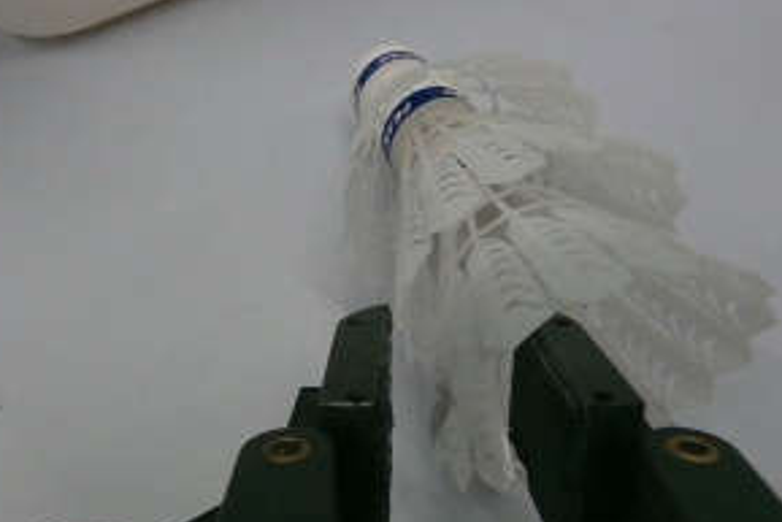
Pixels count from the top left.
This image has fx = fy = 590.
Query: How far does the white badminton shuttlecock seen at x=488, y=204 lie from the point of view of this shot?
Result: 10.7 centimeters
